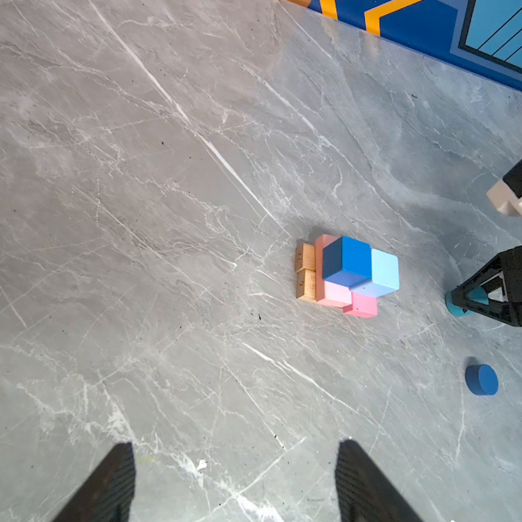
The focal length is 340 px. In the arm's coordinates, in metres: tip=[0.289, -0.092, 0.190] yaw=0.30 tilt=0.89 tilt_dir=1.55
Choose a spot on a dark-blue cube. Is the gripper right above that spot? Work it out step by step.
Dark-blue cube: pixel (345, 259)
Going straight down, the gripper lands at: (143, 430)
Offset right in the image ≈ 0.145 m
Offset up in the image ≈ 0.121 m
Image right, in the arm's axes = (cos(yaw), sin(yaw)) = (cos(0.30), sin(0.30)) = (0.955, 0.296)
Image up, in the arm's axes = (-sin(yaw), cos(yaw)) = (-0.296, 0.955)
Move = offset right × image right + offset up × image up = 0.145 × (0.955, 0.296) + 0.121 × (-0.296, 0.955) = (0.103, 0.158) m
Target = tip + move = (0.289, -0.092) + (0.103, 0.158) = (0.392, 0.066) m
Distance to move = √(0.103² + 0.158²) = 0.189 m
Lined up (within 0.02 m)? 0.189 ≥ 0.02, so no
